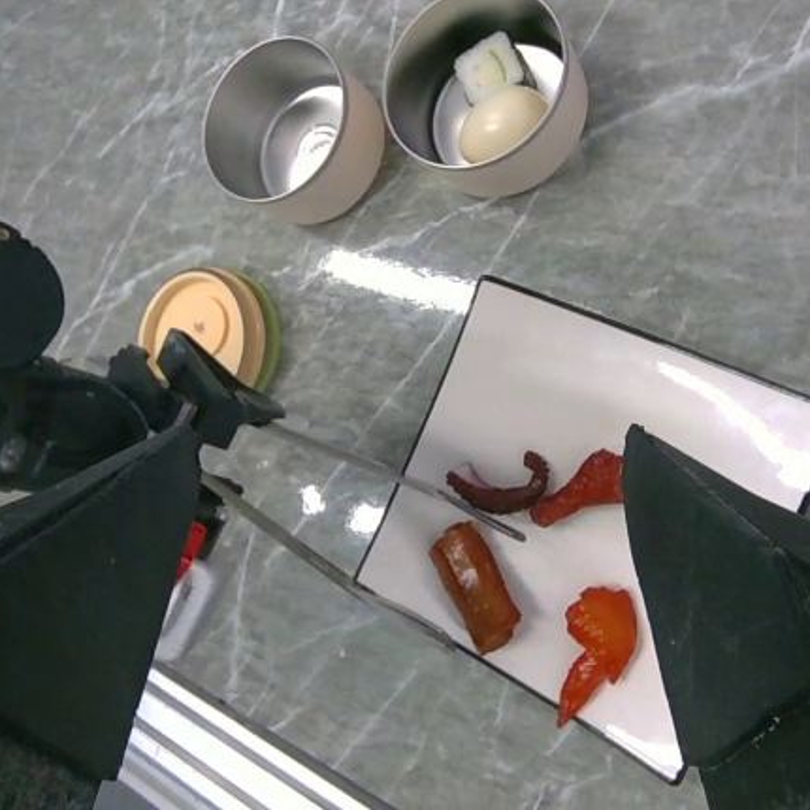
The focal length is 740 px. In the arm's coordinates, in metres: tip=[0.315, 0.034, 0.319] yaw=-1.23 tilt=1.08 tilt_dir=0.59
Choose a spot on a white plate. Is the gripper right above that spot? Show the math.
White plate: pixel (550, 377)
Spot straight below the gripper: (654, 458)
Offset right in the image: about -0.056 m
Offset up in the image: about 0.049 m
Image right, in the arm's axes = (cos(yaw), sin(yaw)) = (cos(-1.23), sin(-1.23)) = (0.334, -0.942)
Image up, in the arm's axes = (-sin(yaw), cos(yaw)) = (0.942, 0.334)
Move = offset right * image right + offset up * image up = -0.056 * (0.334, -0.942) + 0.049 * (0.942, 0.334) = (0.027, 0.069) m
Target = tip + move = (0.315, 0.034) + (0.027, 0.069) = (0.342, 0.103) m
Distance to move = sqrt(0.027^2 + 0.069^2) = 0.074 m
Lined up (within 0.02 m)? 0.074 >= 0.02, so no
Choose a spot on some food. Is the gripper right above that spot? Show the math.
Food: pixel (462, 556)
Spot straight below the gripper: (654, 458)
Offset right in the image: about -0.110 m
Offset up in the image: about -0.058 m
Image right, in the arm's axes = (cos(yaw), sin(yaw)) = (cos(-1.23), sin(-1.23)) = (0.334, -0.942)
Image up, in the arm's axes = (-sin(yaw), cos(yaw)) = (0.942, 0.334)
Move = offset right * image right + offset up * image up = -0.110 * (0.334, -0.942) + (-0.058) * (0.942, 0.334) = (-0.091, 0.084) m
Target = tip + move = (0.315, 0.034) + (-0.091, 0.084) = (0.224, 0.118) m
Distance to move = sqrt((-0.091)^2 + 0.084^2) = 0.124 m
Lined up (within 0.02 m)? 0.124 >= 0.02, so no
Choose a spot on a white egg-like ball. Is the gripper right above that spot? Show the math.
White egg-like ball: pixel (513, 112)
Spot straight below the gripper: (654, 458)
Offset right in the image: about -0.066 m
Offset up in the image: about 0.206 m
Image right, in the arm's axes = (cos(yaw), sin(yaw)) = (cos(-1.23), sin(-1.23)) = (0.334, -0.942)
Image up, in the arm's axes = (-sin(yaw), cos(yaw)) = (0.942, 0.334)
Move = offset right * image right + offset up * image up = -0.066 * (0.334, -0.942) + 0.206 * (0.942, 0.334) = (0.172, 0.131) m
Target = tip + move = (0.315, 0.034) + (0.172, 0.131) = (0.487, 0.165) m
Distance to move = sqrt(0.172^2 + 0.131^2) = 0.216 m
Lined up (within 0.02 m)? 0.216 >= 0.02, so no
